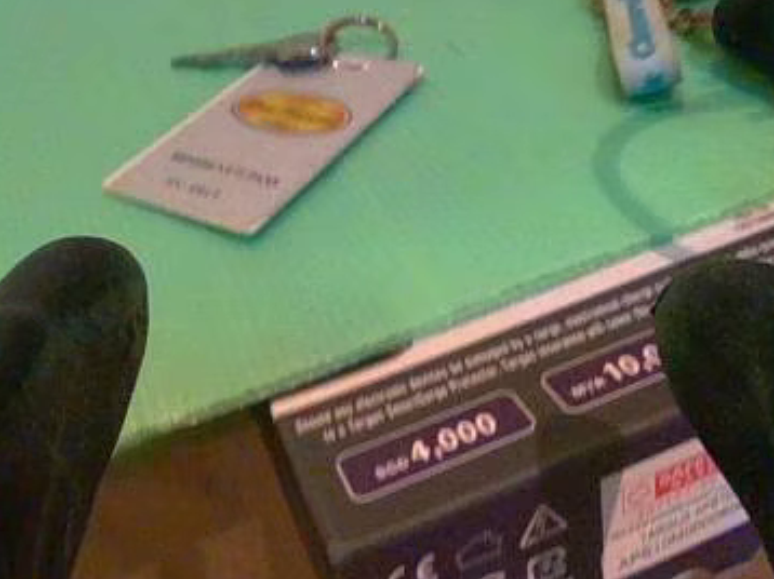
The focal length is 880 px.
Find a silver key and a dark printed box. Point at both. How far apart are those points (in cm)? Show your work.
Silver key: pixel (279, 48), depth ≈ 27.1 cm
Dark printed box: pixel (582, 497), depth ≈ 15.6 cm
Offset across the image ≈ 12.0 cm
Depth offset = 27.1 - 15.6 = 11.5 cm
Total distance = √(offset across the image² + depth offset²) = √(12.0² + 11.5²) = 16.6 cm
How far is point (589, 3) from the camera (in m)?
0.278
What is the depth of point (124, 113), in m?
0.263
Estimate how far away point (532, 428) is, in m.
0.157
